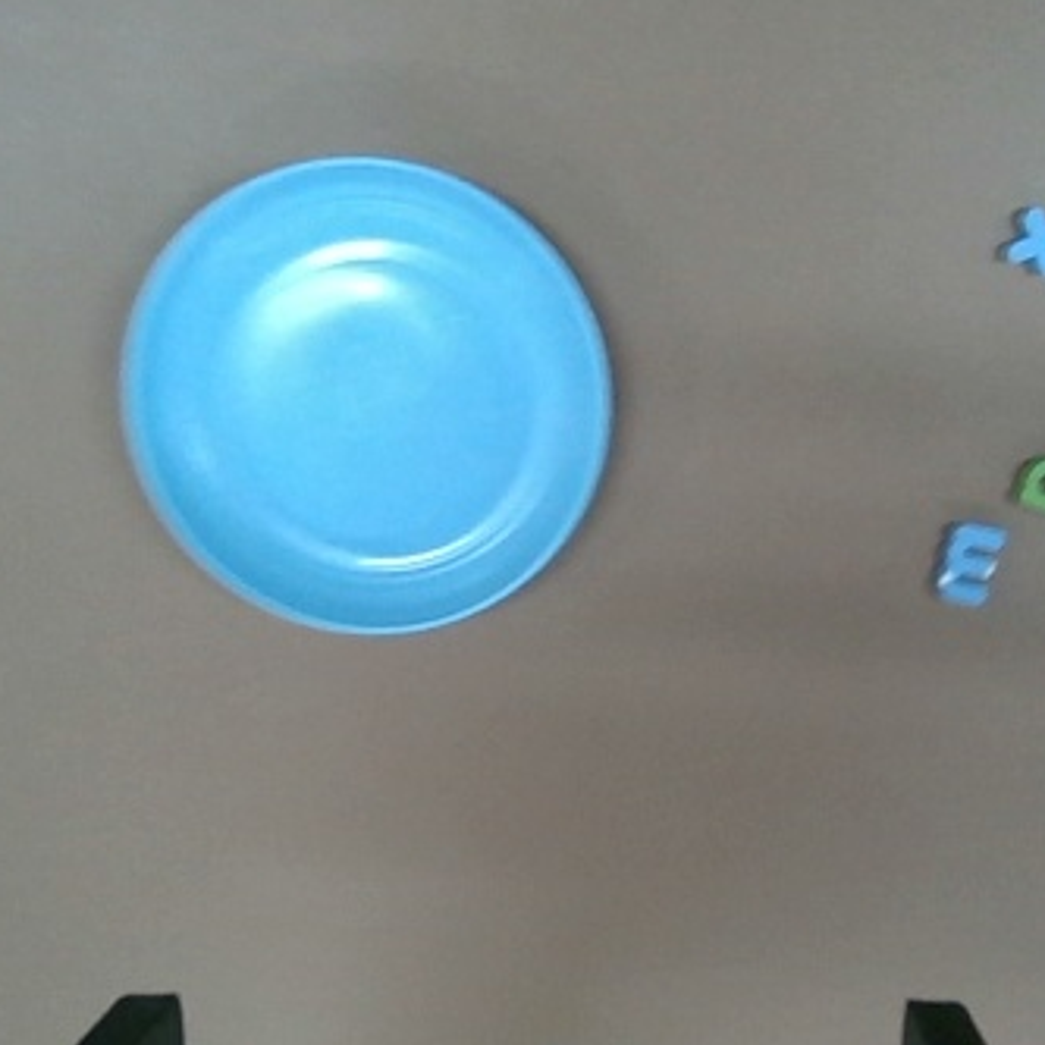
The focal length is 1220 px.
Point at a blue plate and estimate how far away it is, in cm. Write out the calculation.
Position in the image: (368, 362)
Endpoints: (123, 395), (610, 395)
Apparent span = 610 - 123 = 487 px
Real span ~ 20.2 cm
Distance = focal length * real span / apparent span = 1220 * 20.2 / 487 = 50.6 cm
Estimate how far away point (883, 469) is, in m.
0.56
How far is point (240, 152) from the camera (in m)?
0.50
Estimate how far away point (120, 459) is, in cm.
53.3
